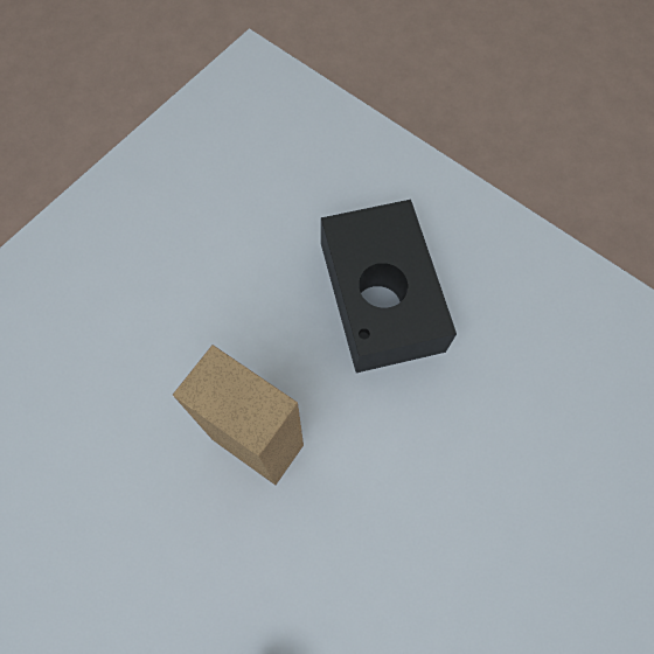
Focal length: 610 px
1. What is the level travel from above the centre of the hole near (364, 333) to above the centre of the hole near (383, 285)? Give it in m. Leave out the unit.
0.060
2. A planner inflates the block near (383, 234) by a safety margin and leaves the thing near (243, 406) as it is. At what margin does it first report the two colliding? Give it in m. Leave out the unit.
0.099
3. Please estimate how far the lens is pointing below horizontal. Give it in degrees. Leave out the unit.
69
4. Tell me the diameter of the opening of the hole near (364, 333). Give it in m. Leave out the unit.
0.012
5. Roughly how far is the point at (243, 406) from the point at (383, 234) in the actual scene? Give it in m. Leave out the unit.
0.293
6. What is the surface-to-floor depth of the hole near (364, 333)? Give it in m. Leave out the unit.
0.011
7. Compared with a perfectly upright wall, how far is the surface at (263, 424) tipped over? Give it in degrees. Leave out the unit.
90
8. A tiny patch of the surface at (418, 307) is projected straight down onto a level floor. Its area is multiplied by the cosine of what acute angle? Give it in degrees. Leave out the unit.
0
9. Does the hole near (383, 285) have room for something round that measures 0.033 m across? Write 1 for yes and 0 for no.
1
